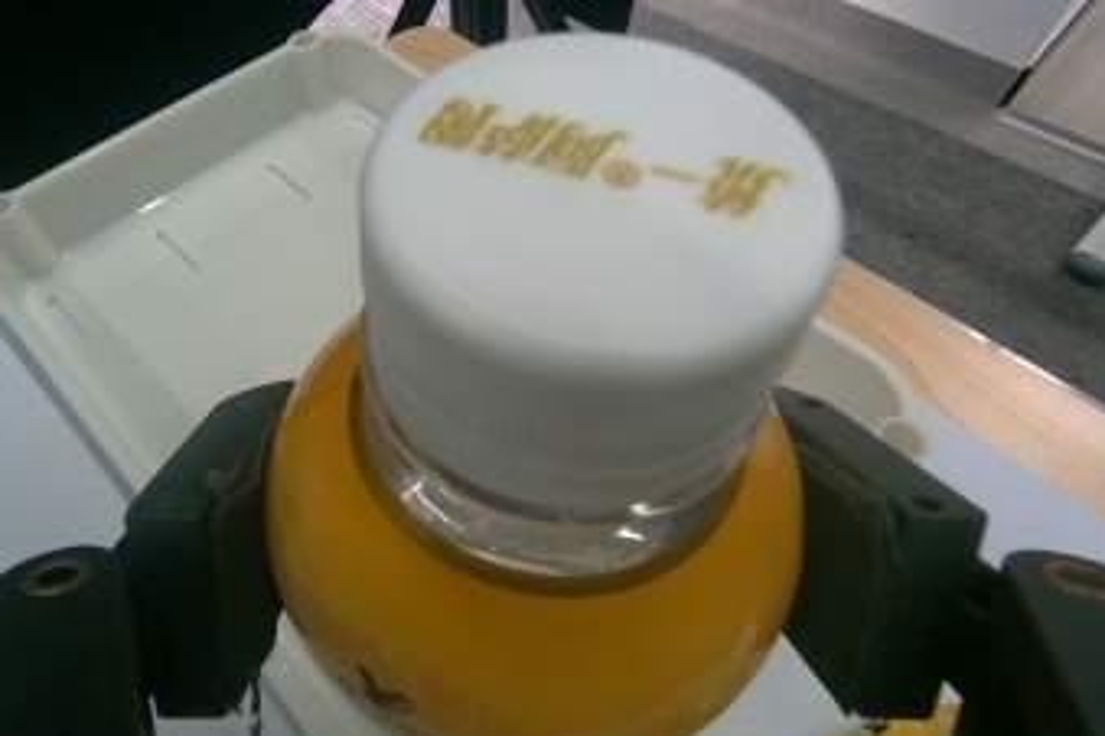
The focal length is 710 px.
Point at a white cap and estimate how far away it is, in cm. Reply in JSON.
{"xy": [601, 200], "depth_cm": 5.1}
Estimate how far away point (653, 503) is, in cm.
6.0
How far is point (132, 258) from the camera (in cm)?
32.3
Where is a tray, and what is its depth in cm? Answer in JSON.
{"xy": [161, 262], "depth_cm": 32.1}
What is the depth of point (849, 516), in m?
0.075
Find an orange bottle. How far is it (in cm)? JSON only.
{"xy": [536, 490], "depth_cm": 5.8}
